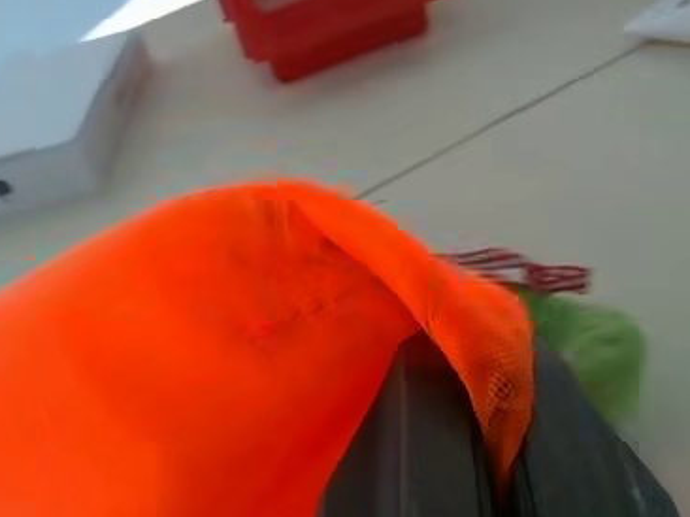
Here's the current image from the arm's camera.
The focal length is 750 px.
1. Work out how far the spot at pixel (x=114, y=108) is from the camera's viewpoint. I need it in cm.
44.4 centimeters, roughly.
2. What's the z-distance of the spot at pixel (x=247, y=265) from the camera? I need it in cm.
About 10.1 centimeters from the camera.
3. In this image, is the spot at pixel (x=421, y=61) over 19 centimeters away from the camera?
Yes
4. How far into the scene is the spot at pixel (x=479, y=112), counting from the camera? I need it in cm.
Its depth is about 35.3 centimeters.
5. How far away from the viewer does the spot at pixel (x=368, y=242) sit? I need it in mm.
85 millimeters from the camera.
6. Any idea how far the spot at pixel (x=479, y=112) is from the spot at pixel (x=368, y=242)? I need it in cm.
Around 28.3 centimeters.
